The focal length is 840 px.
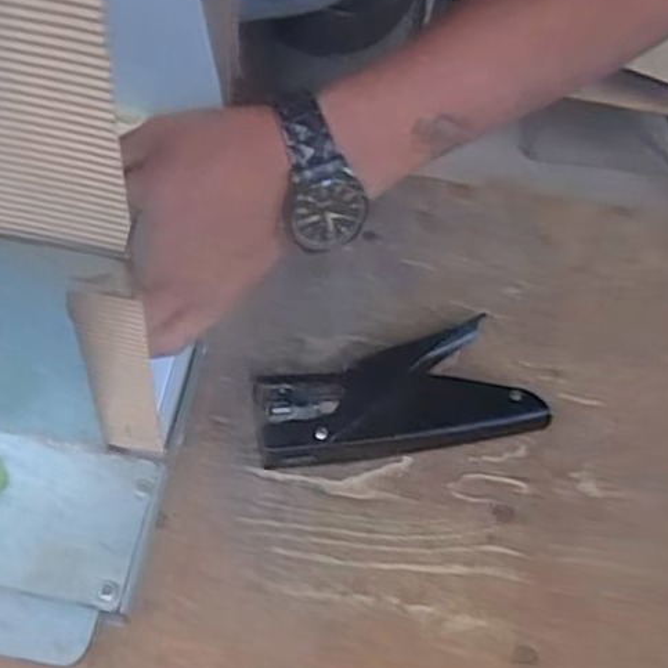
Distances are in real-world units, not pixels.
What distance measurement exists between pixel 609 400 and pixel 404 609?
17.8cm

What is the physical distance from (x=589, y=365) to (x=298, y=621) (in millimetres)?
233

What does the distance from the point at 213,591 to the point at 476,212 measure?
0.310 meters

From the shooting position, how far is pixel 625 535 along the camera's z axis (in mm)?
448

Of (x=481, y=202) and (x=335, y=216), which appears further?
(x=481, y=202)

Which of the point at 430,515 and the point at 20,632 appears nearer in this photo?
the point at 20,632

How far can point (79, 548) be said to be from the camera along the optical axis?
0.379 meters

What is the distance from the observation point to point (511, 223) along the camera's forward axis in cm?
57.1

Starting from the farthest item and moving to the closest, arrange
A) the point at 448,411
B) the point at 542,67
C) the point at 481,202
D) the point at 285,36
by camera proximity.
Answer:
the point at 481,202, the point at 285,36, the point at 448,411, the point at 542,67

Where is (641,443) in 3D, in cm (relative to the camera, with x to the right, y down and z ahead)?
(16.7, 6.2, 48.2)

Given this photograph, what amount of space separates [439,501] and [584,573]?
7.9cm

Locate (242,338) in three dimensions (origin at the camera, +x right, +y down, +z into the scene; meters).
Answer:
(-0.054, 0.003, 0.492)

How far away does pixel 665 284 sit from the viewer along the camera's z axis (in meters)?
0.559

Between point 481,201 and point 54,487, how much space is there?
1.118 ft

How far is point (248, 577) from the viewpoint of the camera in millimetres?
408

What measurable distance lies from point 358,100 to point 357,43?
140 mm

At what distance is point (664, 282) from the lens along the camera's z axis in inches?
22.05

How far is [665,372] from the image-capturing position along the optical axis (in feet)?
1.692

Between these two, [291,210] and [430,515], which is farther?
[430,515]

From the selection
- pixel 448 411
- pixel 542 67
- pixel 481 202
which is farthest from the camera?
pixel 481 202

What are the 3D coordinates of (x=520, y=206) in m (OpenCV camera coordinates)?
(0.120, -0.081, 0.580)

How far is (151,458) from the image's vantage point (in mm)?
414

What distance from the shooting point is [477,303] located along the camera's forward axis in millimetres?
527
